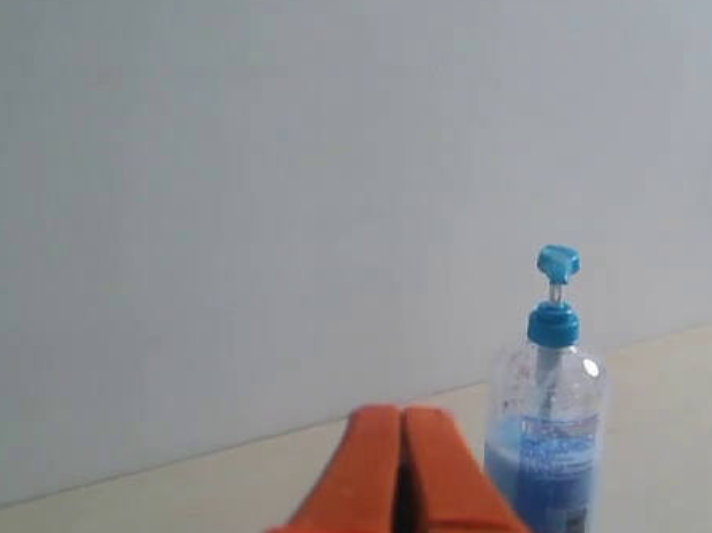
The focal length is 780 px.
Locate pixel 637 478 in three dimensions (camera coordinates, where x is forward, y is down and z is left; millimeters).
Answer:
(707, 193, -257)

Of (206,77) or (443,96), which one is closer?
(206,77)

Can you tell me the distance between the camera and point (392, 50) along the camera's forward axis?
27.37 inches

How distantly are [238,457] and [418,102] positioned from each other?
373mm

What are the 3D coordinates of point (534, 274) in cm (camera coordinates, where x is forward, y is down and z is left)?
(86.0, 0.9, -19.8)

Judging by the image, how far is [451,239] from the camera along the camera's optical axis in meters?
0.795

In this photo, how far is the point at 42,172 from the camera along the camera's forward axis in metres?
0.611

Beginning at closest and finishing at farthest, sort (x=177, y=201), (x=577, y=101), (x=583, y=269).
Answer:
1. (x=177, y=201)
2. (x=577, y=101)
3. (x=583, y=269)

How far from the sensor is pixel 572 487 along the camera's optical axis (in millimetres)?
547

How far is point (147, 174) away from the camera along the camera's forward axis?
644mm

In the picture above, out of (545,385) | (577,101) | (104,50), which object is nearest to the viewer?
(545,385)

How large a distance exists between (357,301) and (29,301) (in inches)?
11.45

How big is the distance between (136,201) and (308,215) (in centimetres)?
15.1

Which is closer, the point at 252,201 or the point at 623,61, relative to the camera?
the point at 252,201

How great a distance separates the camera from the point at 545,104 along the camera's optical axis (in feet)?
2.577

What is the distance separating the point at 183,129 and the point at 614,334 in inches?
22.92

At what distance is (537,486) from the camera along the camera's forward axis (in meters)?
0.545

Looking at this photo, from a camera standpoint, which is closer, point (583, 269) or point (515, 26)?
point (515, 26)

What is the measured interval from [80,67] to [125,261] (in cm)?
15.8

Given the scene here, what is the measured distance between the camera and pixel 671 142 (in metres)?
0.877

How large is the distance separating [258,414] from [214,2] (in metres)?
0.380

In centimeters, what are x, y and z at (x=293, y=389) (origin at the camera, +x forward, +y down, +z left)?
(77.5, 12.0, 6.1)

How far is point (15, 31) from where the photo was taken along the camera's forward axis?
1.867 feet
